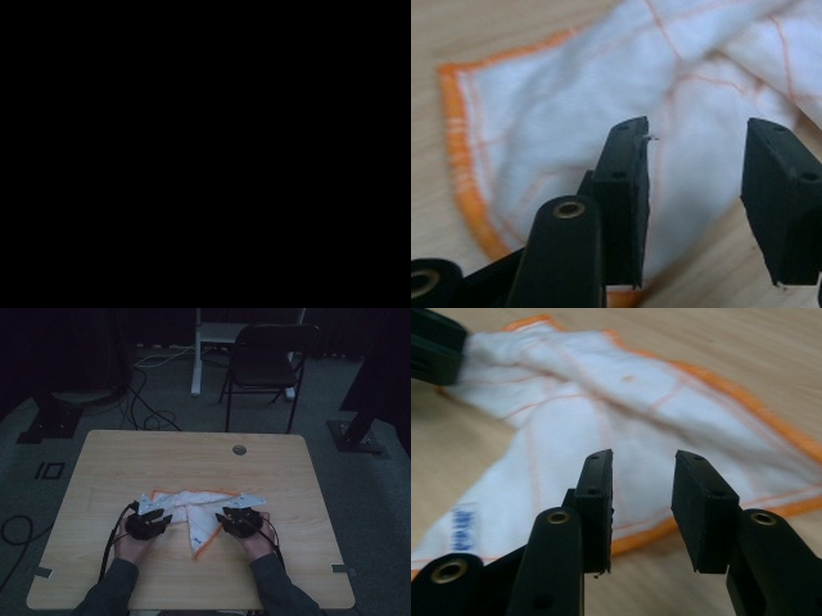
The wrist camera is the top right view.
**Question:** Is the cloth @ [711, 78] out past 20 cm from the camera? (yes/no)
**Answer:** No.

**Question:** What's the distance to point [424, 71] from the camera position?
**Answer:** 17.2 cm.

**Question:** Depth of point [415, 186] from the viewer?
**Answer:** 14.4 cm.

